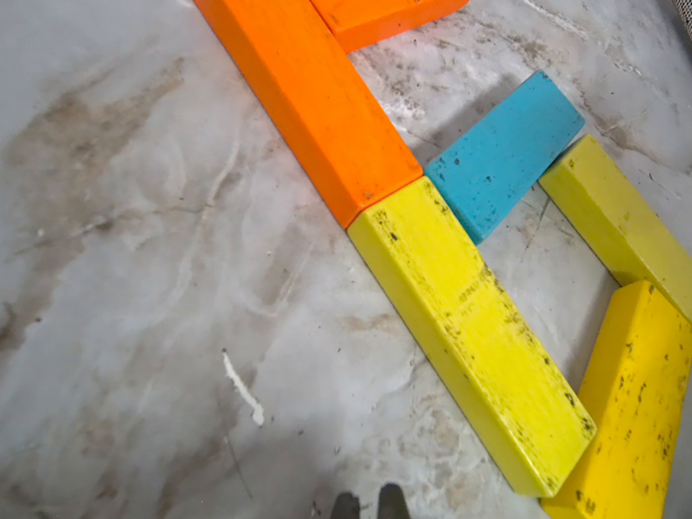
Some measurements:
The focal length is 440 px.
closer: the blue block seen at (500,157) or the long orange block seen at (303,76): the long orange block
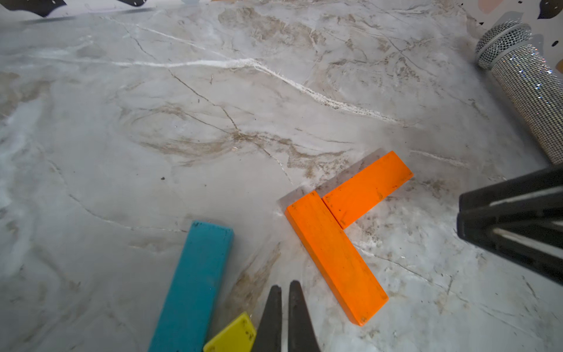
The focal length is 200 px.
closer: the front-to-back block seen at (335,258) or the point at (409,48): the front-to-back block seen at (335,258)
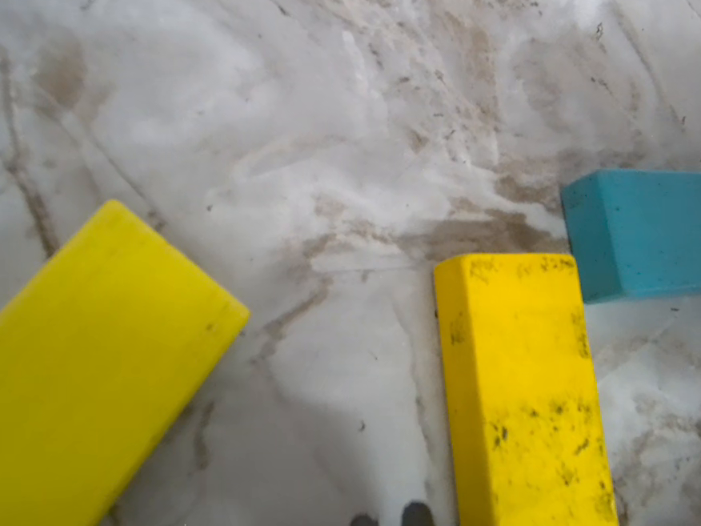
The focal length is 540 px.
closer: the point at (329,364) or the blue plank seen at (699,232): the point at (329,364)
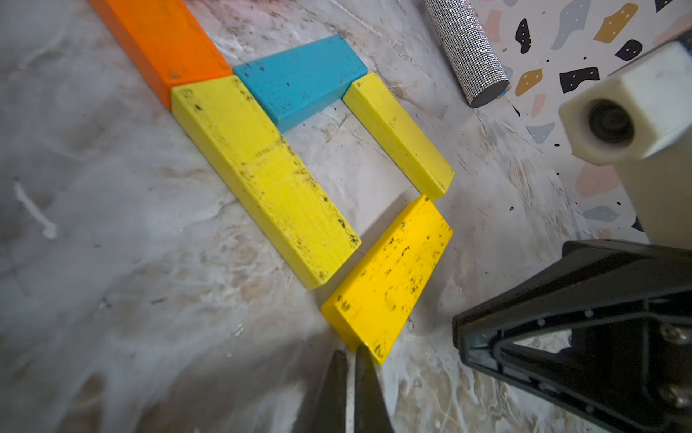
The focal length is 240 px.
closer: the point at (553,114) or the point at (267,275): the point at (267,275)
